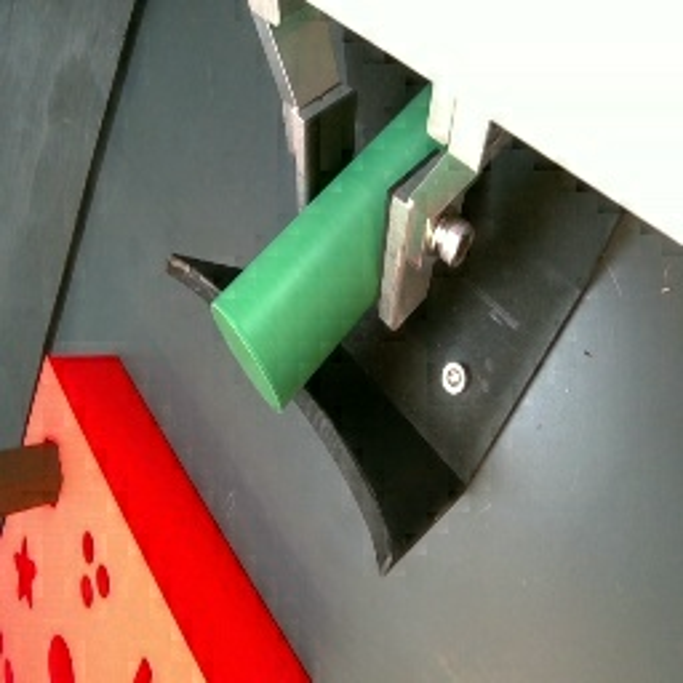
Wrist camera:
Of the green peg at column 326, row 254 and the fixture at column 428, row 428, is the latter farther from the camera?
Yes
The surface at column 596, row 553 or the surface at column 569, row 73: which one is farther away from the camera?
surface at column 596, row 553
delta depth the surface at column 78, row 414 vs the surface at column 510, row 561 (centimeters)?
9.6
The fixture at column 428, row 428 from the surface at column 596, row 553, distance (centimeters)?
6.9
Estimate the camera's range to the surface at column 604, row 134. Answer in centimeters.
6.1
I need to know which of the surface at column 628, row 116 and the surface at column 537, row 228 is farther from the camera.
surface at column 537, row 228
what's the real distance the green peg at column 326, row 254 to the surface at column 628, row 116
Answer in centimeters.
8.4
